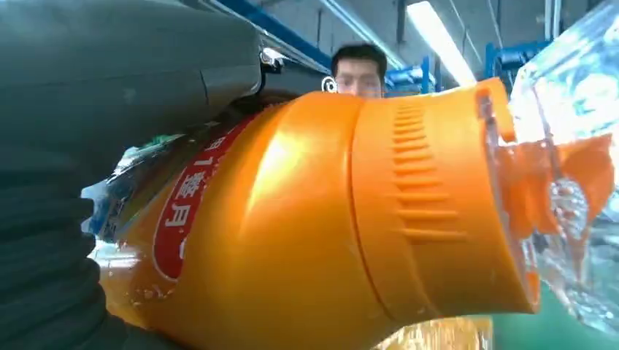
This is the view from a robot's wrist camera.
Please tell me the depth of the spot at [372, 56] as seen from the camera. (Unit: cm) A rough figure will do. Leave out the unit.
74

